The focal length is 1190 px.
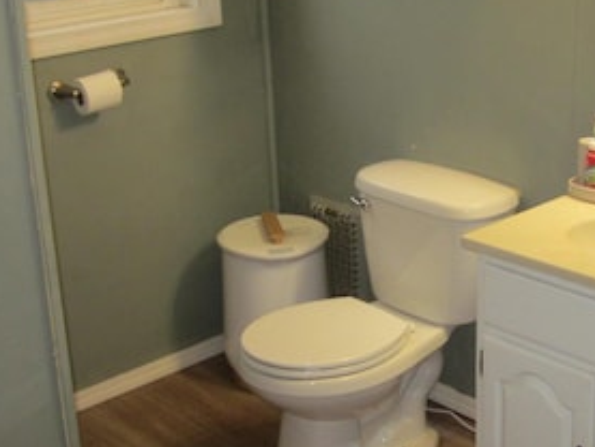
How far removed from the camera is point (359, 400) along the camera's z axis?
2.77 meters

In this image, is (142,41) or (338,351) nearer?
(338,351)

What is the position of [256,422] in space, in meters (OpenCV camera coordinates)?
(-0.11, 0.55, 3.32)

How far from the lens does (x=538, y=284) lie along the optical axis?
2334mm

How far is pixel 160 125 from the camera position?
11.2 ft

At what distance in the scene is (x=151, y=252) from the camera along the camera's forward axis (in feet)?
11.5

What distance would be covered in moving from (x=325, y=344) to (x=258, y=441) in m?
0.55

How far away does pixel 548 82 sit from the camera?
2.77 metres

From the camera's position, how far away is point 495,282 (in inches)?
95.4

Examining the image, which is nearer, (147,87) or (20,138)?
(20,138)

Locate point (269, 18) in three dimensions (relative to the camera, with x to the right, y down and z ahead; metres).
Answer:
(-0.08, -0.60, 3.52)

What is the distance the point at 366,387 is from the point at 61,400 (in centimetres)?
75

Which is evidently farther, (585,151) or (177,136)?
(177,136)

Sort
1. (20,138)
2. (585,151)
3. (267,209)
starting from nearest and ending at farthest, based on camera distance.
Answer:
(20,138)
(585,151)
(267,209)

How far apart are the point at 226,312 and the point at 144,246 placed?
0.99ft

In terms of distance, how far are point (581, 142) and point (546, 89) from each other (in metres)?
0.24

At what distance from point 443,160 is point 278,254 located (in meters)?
0.54

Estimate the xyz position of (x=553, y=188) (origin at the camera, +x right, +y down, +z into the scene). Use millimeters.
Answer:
(617, -86, 2846)

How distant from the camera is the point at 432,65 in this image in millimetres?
3058

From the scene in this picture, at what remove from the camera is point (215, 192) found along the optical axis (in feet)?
11.8

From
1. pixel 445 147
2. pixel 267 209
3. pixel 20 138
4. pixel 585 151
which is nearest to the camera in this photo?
pixel 20 138

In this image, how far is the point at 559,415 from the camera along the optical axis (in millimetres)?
2375

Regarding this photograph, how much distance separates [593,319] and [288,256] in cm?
120
